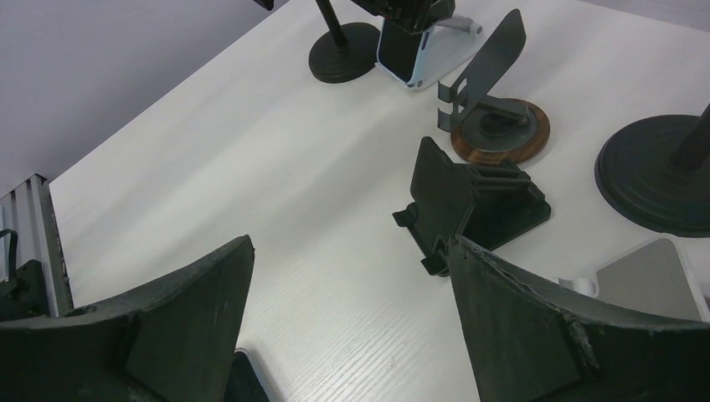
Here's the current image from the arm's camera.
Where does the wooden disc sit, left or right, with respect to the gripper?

Right

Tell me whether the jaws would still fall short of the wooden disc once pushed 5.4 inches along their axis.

Yes

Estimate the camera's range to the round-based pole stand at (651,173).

About 11.5 inches

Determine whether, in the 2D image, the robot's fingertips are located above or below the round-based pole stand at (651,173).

Below

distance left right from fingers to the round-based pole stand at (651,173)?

9.6 inches right

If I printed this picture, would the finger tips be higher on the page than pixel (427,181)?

No

